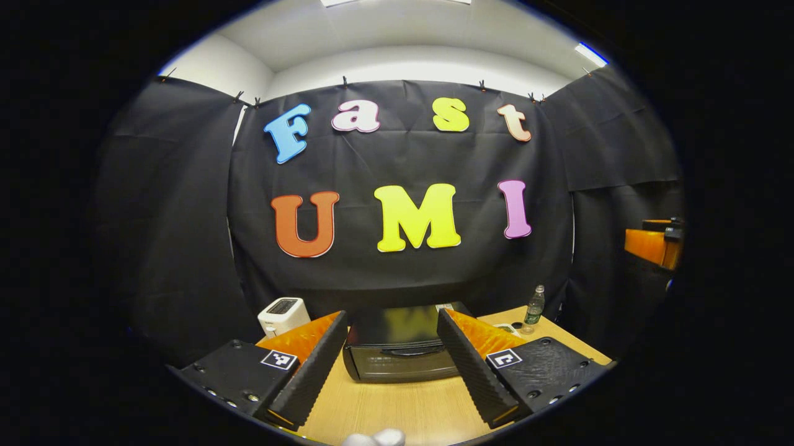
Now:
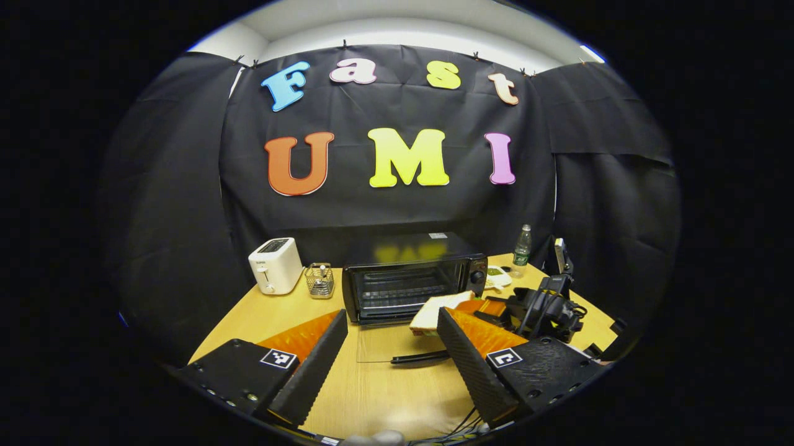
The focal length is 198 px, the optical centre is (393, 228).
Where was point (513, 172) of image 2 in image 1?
[528, 222]
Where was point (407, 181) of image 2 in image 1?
[416, 244]
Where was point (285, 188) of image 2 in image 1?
[293, 249]
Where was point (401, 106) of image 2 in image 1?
[407, 158]
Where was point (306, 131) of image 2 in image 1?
[311, 188]
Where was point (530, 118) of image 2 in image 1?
[543, 154]
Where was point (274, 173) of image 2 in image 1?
[282, 233]
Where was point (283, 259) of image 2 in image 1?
[291, 322]
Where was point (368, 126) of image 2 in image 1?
[374, 183]
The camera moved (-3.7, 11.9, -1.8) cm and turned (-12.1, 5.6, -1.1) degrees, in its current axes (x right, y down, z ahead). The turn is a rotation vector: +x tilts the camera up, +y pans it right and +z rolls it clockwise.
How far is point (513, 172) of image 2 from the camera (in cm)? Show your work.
In image 1: (528, 222)
Lens distortion: too large to triangulate
Depth ≈ 78.3 cm
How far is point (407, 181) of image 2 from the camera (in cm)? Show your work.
In image 1: (416, 244)
Lens distortion: too large to triangulate
Depth ≈ 75.6 cm
